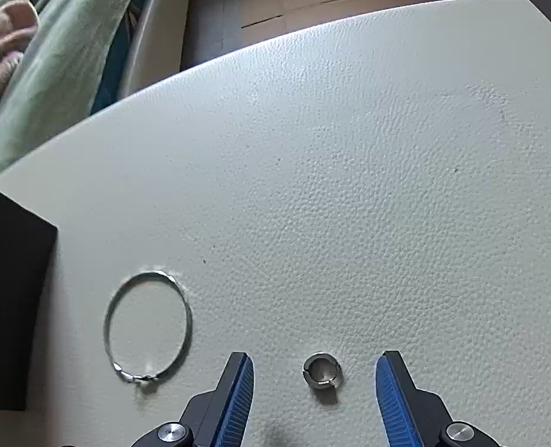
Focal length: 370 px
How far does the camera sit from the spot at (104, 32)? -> about 51.1 cm
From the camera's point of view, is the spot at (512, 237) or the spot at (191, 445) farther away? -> the spot at (512, 237)
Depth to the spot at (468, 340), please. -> about 11.0 cm
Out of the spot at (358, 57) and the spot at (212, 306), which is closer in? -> the spot at (212, 306)
